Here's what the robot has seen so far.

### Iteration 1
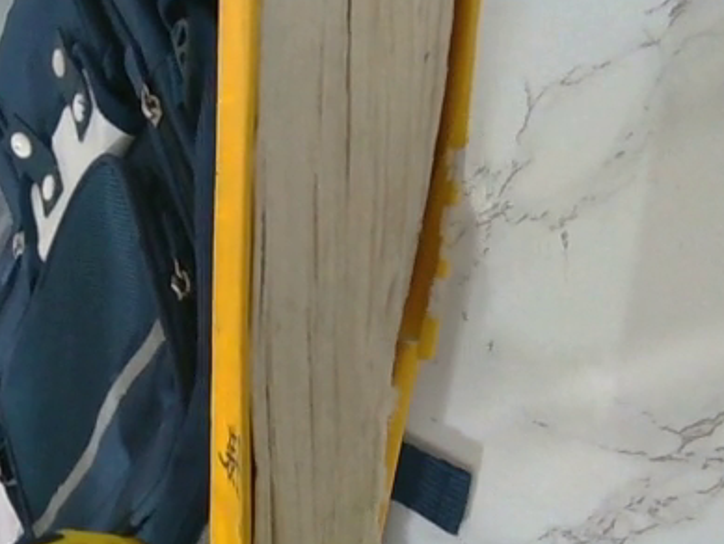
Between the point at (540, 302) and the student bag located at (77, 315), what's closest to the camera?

The point at (540, 302).


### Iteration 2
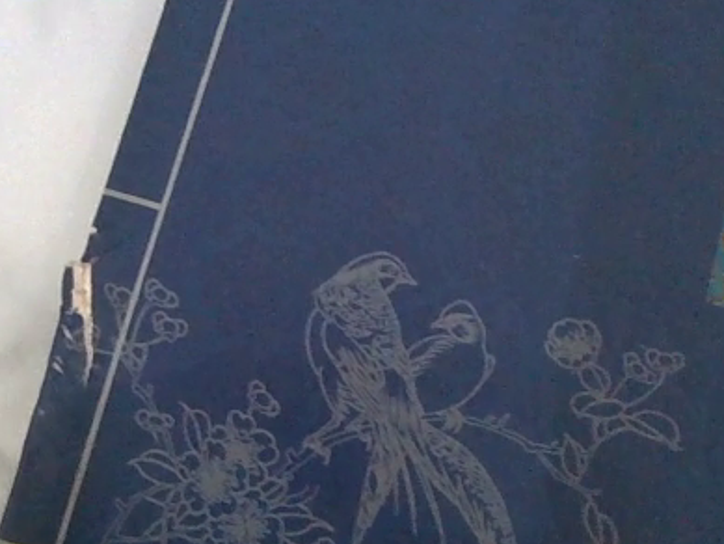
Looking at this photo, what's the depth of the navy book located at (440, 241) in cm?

10.6 centimeters.


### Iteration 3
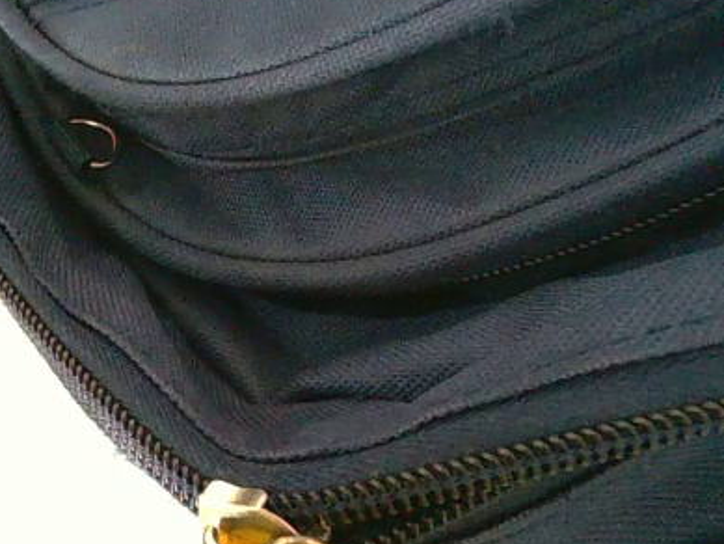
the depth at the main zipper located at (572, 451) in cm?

7.7 centimeters.

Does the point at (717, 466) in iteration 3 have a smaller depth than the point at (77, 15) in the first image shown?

Yes.


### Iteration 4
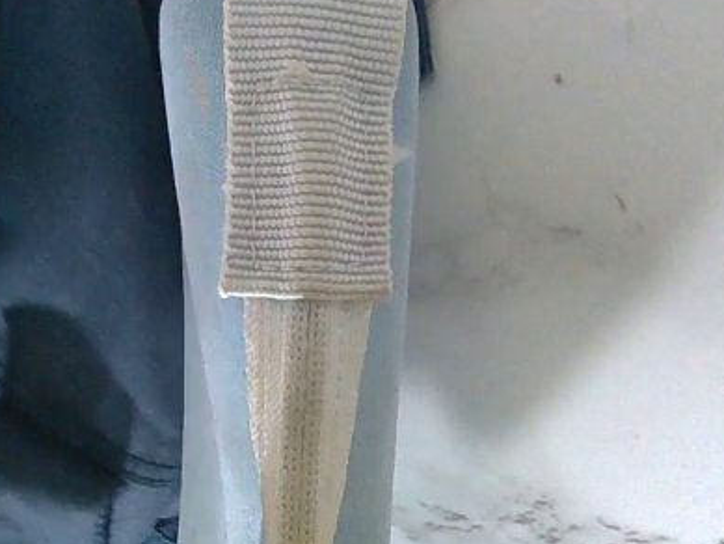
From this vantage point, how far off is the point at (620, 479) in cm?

13.3 centimeters.

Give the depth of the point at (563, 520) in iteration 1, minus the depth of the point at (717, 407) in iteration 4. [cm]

11.5 centimeters.

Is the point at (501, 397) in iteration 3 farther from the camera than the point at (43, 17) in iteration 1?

No.

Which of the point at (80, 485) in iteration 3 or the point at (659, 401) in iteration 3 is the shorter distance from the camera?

The point at (659, 401) in iteration 3.

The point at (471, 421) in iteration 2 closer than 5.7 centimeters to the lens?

No.

